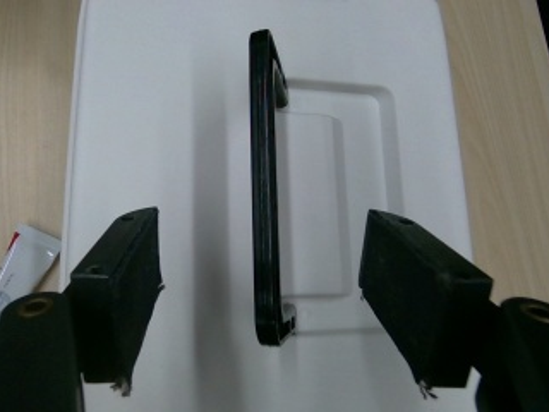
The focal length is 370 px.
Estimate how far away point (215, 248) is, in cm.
14.9
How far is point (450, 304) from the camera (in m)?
0.067
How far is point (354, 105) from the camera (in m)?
0.174
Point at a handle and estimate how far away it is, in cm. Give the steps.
Position in the image: (261, 172)
Edge pixels: (267, 29), (276, 345)
Span in the image = √((276 - 267)² + (345 - 29)²) = 316 px
True span ≈ 9.9 cm
Depth = focal length × true span / span in the image = 370 × 9.9 / 316 = 11.6 cm
